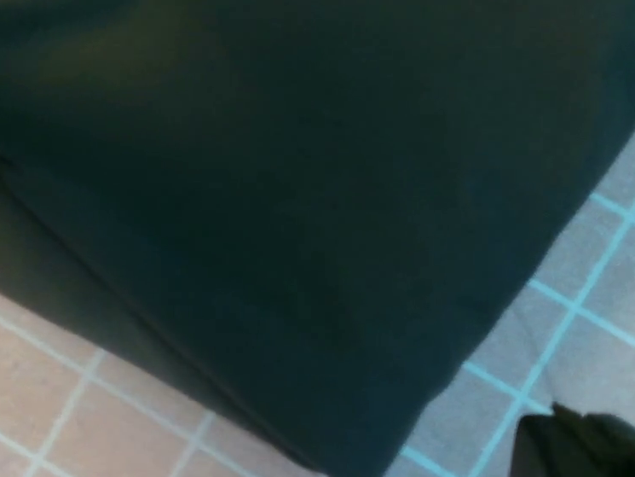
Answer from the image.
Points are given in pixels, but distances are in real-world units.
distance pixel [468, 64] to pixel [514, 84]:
18 mm.
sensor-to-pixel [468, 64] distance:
282 mm.
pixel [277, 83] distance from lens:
278 mm.
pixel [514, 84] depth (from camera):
282 mm.
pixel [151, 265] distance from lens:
277 mm.
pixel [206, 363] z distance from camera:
278 mm.
